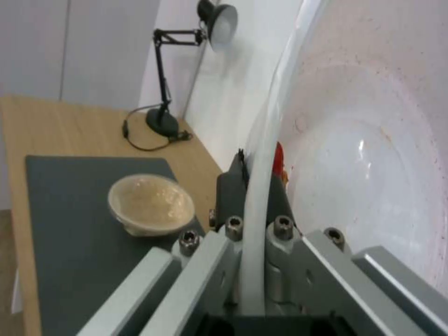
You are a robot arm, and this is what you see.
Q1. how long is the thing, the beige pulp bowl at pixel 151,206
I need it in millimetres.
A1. 213

